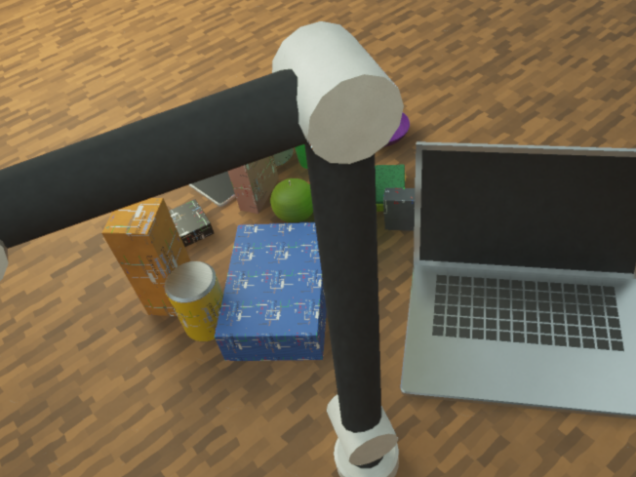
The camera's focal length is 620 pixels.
Prompt: Range to the box @ (273,296)?
A: 0.907 m
B: 1.628 m
C: 2.921 m
D: 5.242 m
Response: A

Prompt: Range to the laptop @ (533,278)?
A: 0.935 m
B: 0.488 m
Response: A

Prompt: Range to the can @ (195,298)?
A: 3.461 m
B: 0.869 m
C: 0.436 m
D: 1.735 m
Response: B

